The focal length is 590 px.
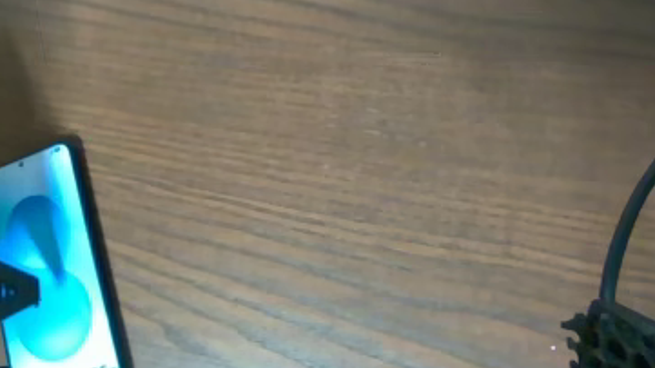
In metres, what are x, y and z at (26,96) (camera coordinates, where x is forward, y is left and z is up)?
(0.373, 0.202, 0.058)

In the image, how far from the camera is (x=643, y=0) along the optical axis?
0.32 m

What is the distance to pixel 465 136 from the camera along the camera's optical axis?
0.33 m

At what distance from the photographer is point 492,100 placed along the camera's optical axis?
0.33 meters

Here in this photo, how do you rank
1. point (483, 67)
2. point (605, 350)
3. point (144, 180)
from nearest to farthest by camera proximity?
point (605, 350)
point (483, 67)
point (144, 180)

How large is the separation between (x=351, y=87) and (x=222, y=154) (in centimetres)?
8.5

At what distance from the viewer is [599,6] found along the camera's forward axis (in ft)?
1.06

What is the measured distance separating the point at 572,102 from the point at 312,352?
190 millimetres

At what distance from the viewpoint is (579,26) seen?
1.066ft

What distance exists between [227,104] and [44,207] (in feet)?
0.43

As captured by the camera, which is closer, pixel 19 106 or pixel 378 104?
pixel 378 104

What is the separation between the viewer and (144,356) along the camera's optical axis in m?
0.34

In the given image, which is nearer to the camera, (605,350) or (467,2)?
(605,350)

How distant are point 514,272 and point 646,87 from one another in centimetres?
11.6

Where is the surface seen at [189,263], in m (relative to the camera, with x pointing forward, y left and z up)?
(0.341, 0.081, -0.047)

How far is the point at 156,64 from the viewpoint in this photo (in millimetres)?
361

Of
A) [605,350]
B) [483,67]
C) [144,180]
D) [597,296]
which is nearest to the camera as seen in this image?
[605,350]

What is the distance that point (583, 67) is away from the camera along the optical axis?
322mm

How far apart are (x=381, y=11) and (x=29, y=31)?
0.780ft

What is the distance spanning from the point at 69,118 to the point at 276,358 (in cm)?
19.9

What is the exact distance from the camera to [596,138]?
31.7cm

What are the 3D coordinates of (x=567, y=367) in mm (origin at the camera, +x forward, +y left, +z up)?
(305, -115, -89)

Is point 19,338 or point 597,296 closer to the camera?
point 597,296
